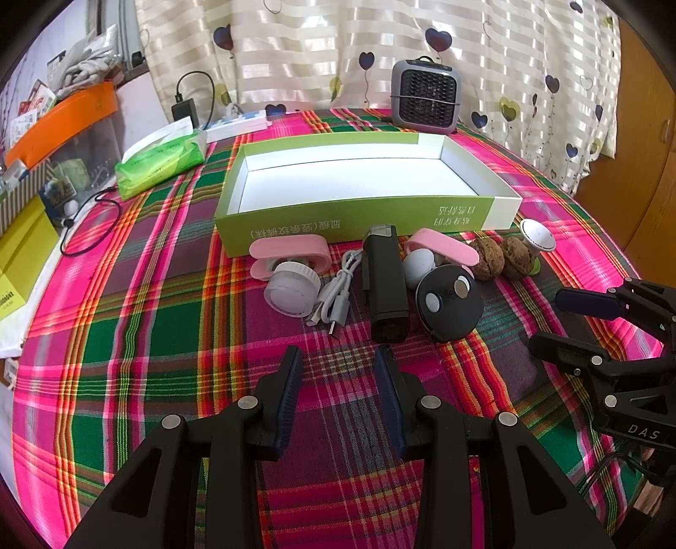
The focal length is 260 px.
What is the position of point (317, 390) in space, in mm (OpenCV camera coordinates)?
(-10, 49, 117)

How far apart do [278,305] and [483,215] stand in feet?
0.552

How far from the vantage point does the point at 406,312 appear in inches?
4.46

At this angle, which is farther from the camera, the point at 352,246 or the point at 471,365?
the point at 352,246

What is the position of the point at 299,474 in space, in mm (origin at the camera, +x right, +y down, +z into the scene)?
(-17, 81, 90)

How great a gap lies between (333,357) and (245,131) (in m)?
0.426

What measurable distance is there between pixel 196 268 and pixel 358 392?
0.138 metres

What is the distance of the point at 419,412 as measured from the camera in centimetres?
7.3

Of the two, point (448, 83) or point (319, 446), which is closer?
point (319, 446)

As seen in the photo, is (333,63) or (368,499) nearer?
(368,499)

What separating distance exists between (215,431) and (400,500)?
0.270 ft

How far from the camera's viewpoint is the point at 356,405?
11.2cm

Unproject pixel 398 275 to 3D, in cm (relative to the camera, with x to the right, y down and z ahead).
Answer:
(3.0, -0.6, 12.8)

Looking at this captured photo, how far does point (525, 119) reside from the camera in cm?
47.9

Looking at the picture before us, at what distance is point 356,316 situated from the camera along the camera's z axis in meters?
0.143

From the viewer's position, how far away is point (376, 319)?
0.376ft

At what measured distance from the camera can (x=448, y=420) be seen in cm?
6.6

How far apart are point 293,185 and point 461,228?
0.157 meters

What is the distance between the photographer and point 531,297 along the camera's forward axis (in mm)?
150

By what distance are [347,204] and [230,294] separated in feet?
0.301

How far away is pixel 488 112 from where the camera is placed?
0.470 meters

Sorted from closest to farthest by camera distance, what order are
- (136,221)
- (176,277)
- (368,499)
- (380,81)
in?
1. (368,499)
2. (176,277)
3. (136,221)
4. (380,81)

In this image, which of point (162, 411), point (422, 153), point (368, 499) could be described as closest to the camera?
point (368, 499)
